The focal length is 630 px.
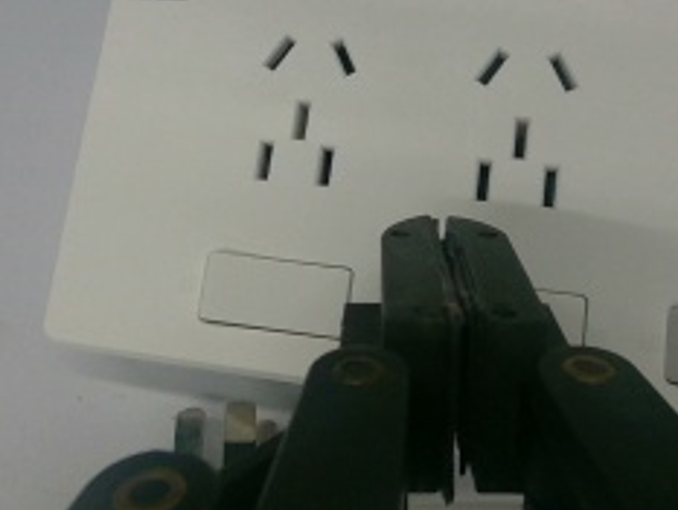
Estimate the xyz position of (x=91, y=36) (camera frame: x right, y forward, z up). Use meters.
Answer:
(-0.066, 0.172, 0.059)

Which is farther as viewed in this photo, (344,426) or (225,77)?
(225,77)

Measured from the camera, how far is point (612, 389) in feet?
0.22

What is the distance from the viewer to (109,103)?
14.0 centimetres

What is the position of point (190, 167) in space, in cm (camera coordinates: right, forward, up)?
(-3.1, 13.3, 1.8)

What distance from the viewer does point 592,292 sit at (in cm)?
11.3

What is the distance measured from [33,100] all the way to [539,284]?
140mm

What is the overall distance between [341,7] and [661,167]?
7.2cm

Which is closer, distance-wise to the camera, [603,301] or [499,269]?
[499,269]

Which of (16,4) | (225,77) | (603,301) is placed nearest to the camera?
(603,301)

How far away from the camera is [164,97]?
0.14 meters

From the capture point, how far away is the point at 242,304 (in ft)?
0.41

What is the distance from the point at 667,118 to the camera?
115 millimetres

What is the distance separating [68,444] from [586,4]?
0.15 m

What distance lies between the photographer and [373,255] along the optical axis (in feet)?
0.40

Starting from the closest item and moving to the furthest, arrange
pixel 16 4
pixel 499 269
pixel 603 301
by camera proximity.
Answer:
pixel 499 269, pixel 603 301, pixel 16 4

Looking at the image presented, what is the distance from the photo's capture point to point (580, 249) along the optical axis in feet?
0.38

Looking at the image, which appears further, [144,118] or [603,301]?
[144,118]

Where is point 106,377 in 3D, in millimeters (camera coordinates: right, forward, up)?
(-55, 157, -29)

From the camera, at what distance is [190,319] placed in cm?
12.9

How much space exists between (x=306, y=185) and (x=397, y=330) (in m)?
0.06

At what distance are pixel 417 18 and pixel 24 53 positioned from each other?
11.2 centimetres
